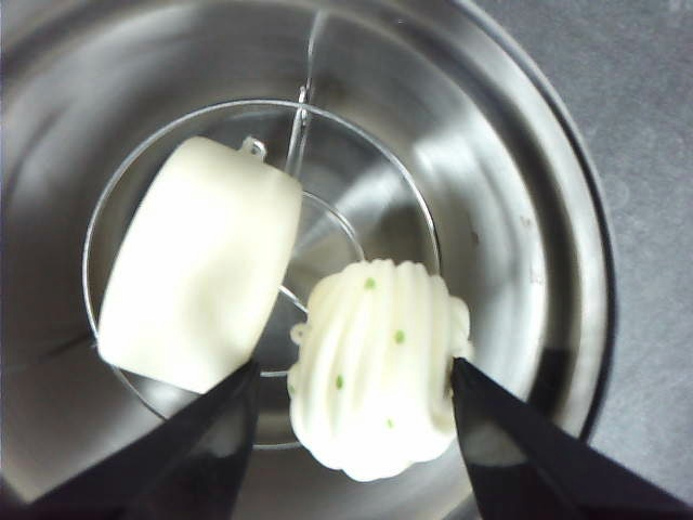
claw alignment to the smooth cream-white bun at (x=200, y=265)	Left by 4 cm, up by 3 cm
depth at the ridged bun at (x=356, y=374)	13 cm
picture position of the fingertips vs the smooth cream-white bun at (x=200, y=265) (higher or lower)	Lower
